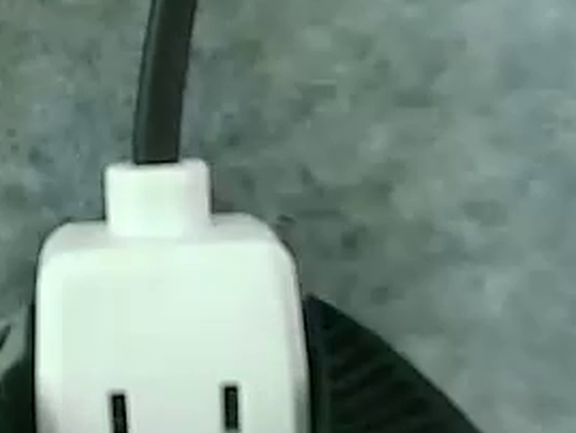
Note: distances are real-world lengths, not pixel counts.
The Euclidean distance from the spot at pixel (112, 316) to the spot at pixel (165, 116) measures 1 in.
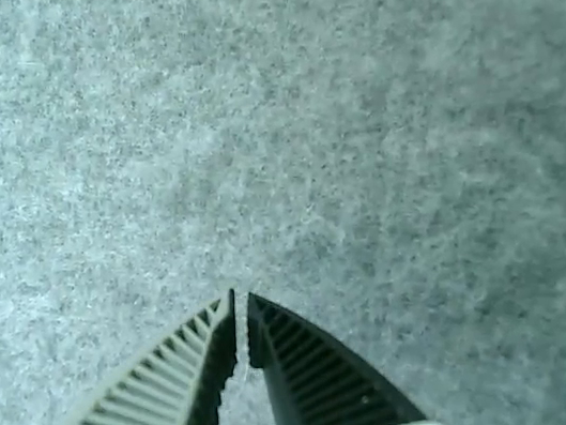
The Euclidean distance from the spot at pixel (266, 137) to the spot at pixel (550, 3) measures 3 in.
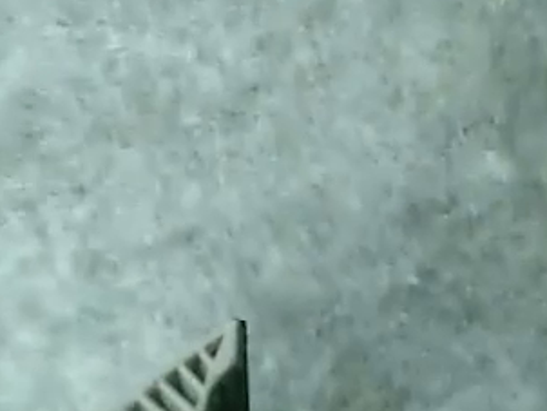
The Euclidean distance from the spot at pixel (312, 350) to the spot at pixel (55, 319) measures 2 in.
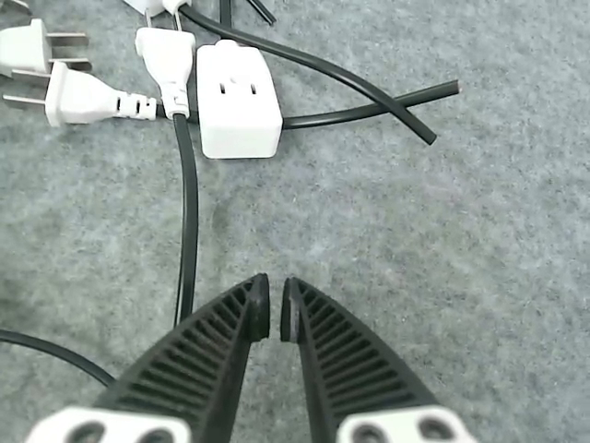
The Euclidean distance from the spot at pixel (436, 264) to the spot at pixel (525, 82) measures 5 in.
